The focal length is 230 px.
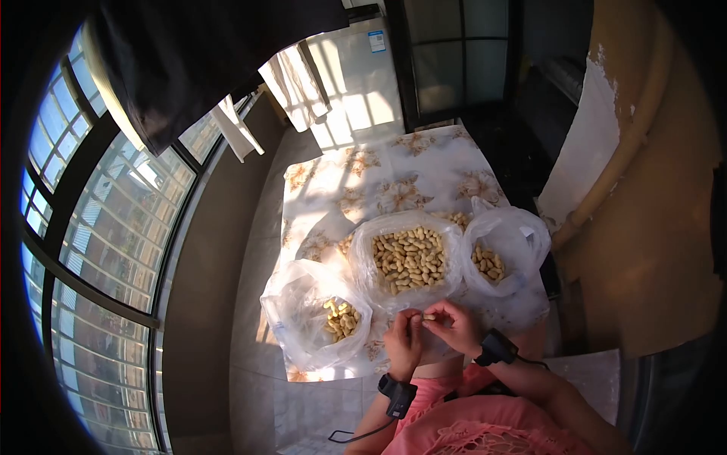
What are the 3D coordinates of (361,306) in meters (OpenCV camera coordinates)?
(-0.028, 0.162, 0.427)

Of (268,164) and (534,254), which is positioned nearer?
(534,254)

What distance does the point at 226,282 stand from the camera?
1.080 meters

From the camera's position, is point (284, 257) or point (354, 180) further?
point (354, 180)

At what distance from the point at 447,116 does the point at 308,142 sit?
1.079 m

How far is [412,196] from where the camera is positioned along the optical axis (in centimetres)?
58.2

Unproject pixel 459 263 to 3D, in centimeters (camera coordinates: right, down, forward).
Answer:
(15.3, 7.5, 40.6)

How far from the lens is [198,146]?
1464mm

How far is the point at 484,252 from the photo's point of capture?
453 millimetres

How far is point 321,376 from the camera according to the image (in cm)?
40.3

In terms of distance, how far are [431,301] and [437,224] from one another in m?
0.146

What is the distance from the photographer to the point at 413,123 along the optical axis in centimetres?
128.6

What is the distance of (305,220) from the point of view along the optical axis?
0.607m

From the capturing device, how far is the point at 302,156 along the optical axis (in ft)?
5.401

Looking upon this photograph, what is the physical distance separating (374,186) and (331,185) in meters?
0.131

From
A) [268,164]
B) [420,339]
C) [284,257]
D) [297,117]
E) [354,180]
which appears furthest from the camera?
[268,164]

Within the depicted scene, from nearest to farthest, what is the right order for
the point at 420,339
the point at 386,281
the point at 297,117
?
the point at 420,339 → the point at 386,281 → the point at 297,117

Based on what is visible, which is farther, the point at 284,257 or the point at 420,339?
the point at 284,257

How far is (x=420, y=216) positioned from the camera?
0.407 metres

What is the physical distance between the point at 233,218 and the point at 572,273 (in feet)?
5.425

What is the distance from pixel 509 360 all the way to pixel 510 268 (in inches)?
8.15

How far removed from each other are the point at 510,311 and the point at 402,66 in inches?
46.53

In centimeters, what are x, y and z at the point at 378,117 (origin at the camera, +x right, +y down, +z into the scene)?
(1.3, -57.4, 117.6)
